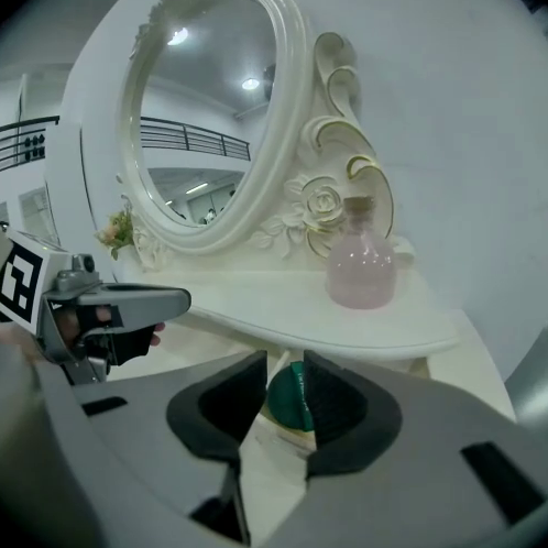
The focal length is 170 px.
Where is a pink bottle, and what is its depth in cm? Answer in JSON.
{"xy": [362, 267], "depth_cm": 14.4}
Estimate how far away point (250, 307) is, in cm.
19.9
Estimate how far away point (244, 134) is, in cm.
425.9
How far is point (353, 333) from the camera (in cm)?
13.1
